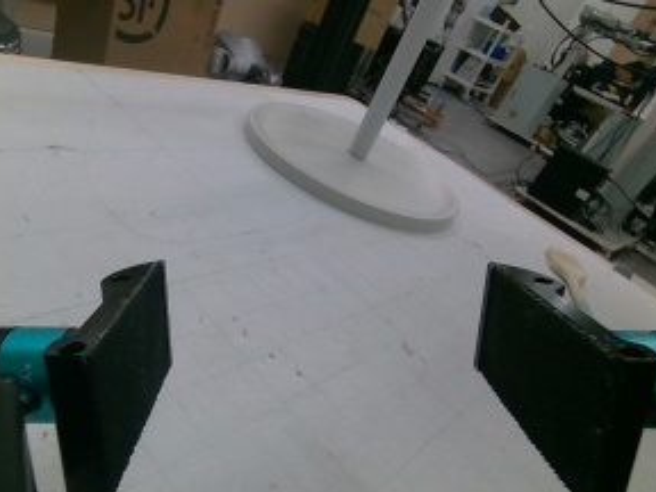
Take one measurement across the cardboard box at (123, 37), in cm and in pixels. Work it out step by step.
True size ~ 57.0 cm
Edge pixels: (55, 37), (212, 37)
Size in the image = 212 - 55 = 157 px
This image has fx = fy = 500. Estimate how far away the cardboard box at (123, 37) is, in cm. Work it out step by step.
Depth = focal length * true size / size in the image = 500 * 57.0 / 157 = 181.5 cm
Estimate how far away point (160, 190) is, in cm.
29.8
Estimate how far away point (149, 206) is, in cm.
27.9
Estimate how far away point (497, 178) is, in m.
2.99
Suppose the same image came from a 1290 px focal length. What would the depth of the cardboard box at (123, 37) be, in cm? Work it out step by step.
Depth = focal length * true size / size in the image = 1290 * 57.0 / 157 = 468.3 cm
